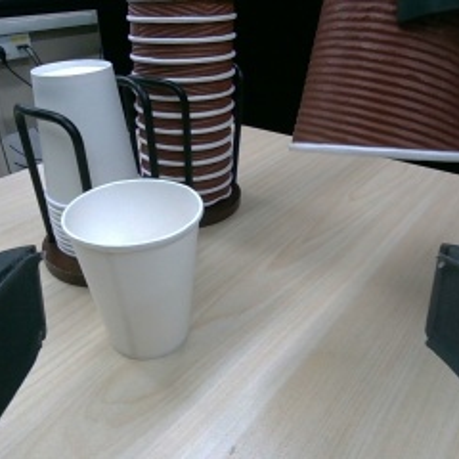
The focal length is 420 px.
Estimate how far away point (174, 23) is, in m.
0.301
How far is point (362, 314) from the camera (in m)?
0.279
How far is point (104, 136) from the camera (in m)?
0.283
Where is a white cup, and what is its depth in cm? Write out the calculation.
Location: (131, 222)
Endpoints: (131, 180), (131, 356)
Span in pixels = 356 - 180 = 176 px
True span ≈ 10.7 cm
Depth = focal length · true span / span in pixels = 420 · 10.7 / 176 = 25.5 cm
